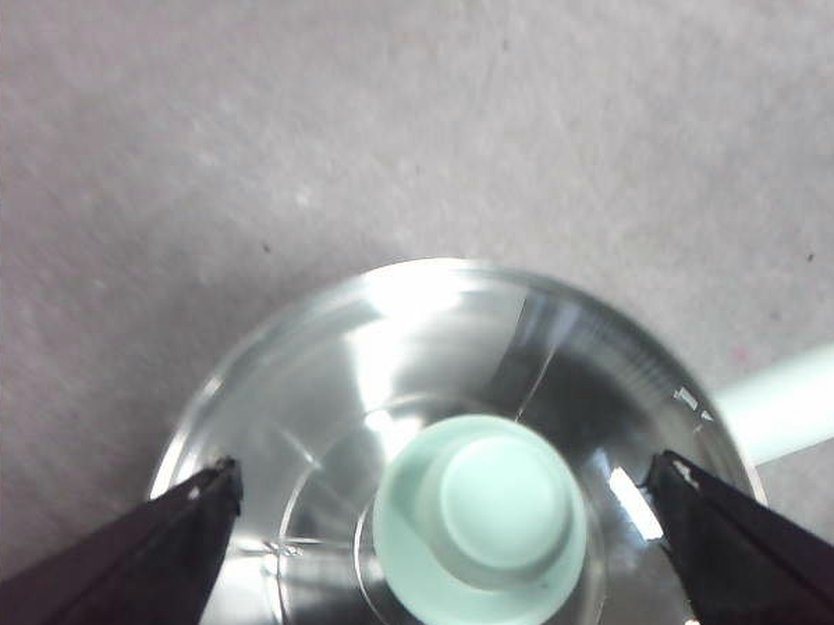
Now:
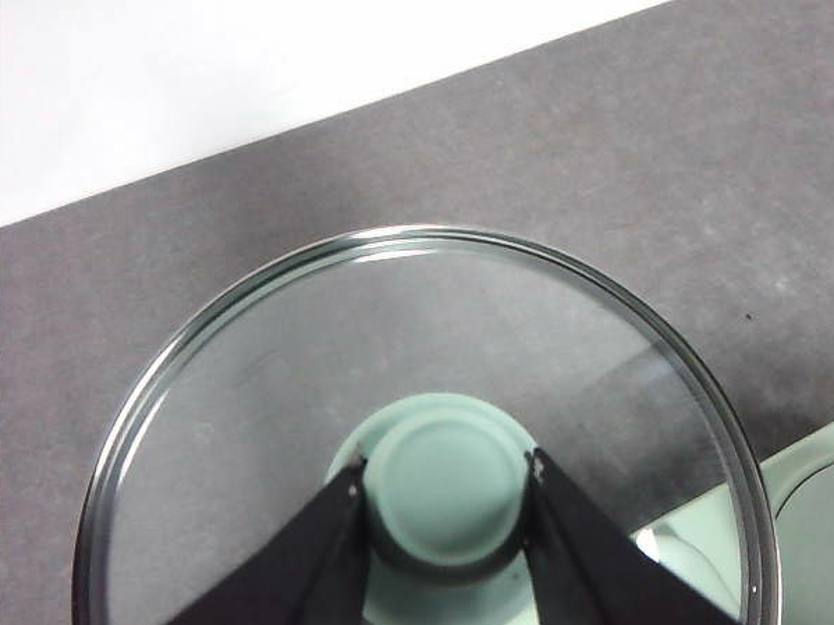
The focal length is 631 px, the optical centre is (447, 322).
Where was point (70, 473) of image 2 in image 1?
out of view
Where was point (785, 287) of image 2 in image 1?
[309, 200]
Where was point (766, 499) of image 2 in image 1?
moved
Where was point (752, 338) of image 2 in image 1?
[274, 275]
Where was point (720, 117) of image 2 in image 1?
[207, 19]
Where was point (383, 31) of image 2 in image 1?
out of view
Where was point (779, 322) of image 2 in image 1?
[304, 244]
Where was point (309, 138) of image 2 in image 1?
out of view
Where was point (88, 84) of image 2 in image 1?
out of view
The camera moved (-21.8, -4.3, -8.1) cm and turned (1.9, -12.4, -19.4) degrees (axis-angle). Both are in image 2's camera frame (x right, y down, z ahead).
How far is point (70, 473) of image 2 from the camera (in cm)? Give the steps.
Same point in image 1: out of view, so can't triangulate
Depth: about 37.6 cm
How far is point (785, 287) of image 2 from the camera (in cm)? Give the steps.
Same point in image 1: (309, 200)
Lens distortion: small
Without the rotation = (309, 200) rotated by (-1.9, 12.4, 19.4) degrees = (489, 208)
Parallax in x = 489 - 785 = -296 px
Pixels from centre = 489 - 447 = 42 px
Depth = (focal length * move right - pixels from centre * move ahead) / parallax = (631 * (-21.8) - 42 * (-8.1)) / (-296) = (-13755.8 - (-340.2)) / (-296) = -13415.6 / (-296) = 45.3 cm
